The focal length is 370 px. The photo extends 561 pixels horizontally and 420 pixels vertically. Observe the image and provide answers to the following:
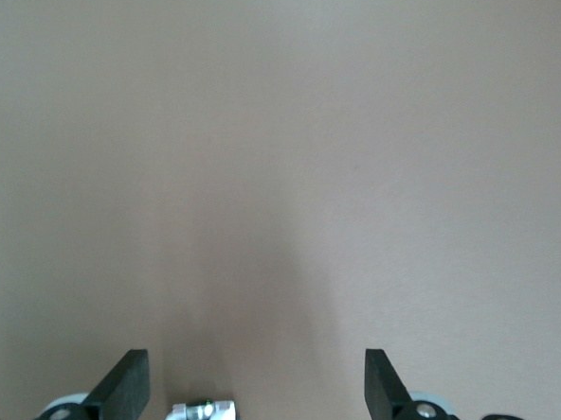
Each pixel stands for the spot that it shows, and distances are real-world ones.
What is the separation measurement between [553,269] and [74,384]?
394 millimetres

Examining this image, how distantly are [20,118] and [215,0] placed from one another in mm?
216

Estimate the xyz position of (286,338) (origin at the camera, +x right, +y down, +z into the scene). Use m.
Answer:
(0.005, 0.102, 0.290)

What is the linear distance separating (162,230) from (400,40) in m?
0.264

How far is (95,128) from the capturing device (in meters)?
0.337

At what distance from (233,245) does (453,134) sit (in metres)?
0.204

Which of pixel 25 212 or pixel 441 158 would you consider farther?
pixel 25 212

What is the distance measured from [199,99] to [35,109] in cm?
16.0

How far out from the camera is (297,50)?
33.0 centimetres

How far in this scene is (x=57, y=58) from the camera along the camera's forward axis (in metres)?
0.354

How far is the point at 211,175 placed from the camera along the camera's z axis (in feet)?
1.042

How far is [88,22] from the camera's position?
35.7 centimetres

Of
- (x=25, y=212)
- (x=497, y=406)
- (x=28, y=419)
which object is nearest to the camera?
(x=497, y=406)

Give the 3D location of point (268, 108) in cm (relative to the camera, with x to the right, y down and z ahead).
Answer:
(-1.0, -8.9, 32.3)

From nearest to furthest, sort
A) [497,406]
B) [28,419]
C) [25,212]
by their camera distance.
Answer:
[497,406], [28,419], [25,212]

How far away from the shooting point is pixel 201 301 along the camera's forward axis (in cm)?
30.1

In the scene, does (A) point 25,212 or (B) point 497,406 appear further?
(A) point 25,212

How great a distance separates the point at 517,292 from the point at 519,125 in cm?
13.5

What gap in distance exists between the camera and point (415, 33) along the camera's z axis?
32.1 cm

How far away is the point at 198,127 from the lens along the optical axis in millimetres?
326

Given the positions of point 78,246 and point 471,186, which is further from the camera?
point 78,246

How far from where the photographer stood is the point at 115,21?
0.354 m

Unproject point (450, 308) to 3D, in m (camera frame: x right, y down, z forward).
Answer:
(0.132, 0.077, 0.281)
